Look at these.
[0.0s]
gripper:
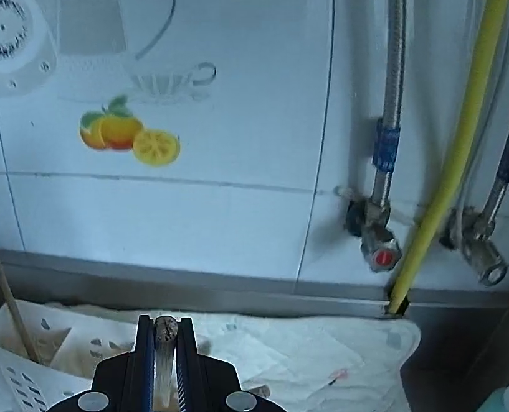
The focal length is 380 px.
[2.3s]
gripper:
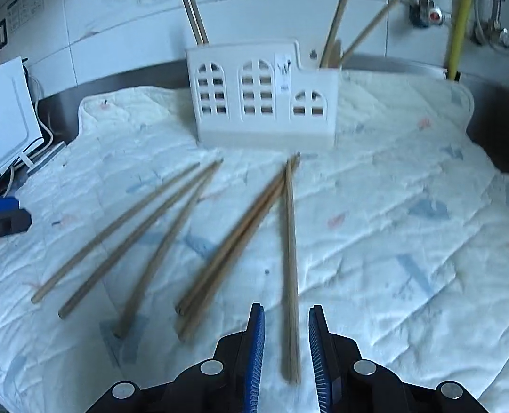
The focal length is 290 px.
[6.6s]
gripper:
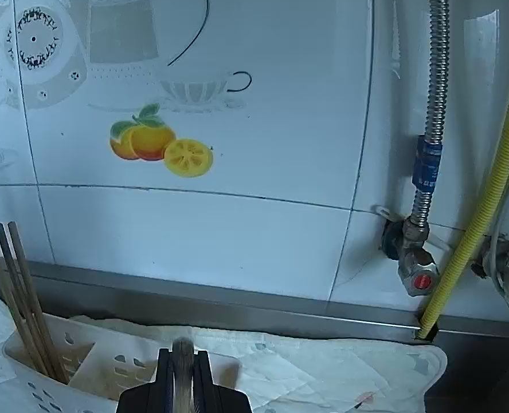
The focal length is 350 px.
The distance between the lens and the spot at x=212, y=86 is 11 in.
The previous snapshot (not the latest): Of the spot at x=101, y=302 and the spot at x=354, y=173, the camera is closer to the spot at x=101, y=302.
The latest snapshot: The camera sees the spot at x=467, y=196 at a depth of 12 in.
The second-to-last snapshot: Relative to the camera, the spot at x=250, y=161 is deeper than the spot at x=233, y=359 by 10 in.
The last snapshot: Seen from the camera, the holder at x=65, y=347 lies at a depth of 11 in.
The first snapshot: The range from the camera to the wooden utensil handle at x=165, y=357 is 4 in.
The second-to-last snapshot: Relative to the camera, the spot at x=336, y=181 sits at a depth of 12 in.
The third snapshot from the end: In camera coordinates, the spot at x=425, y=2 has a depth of 11 in.
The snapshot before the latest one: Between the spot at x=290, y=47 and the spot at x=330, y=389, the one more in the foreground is the spot at x=330, y=389.
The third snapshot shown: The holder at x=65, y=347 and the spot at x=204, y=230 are 7 in apart.
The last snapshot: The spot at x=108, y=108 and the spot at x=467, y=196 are 14 in apart.
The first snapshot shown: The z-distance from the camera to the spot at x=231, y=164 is 14 in.
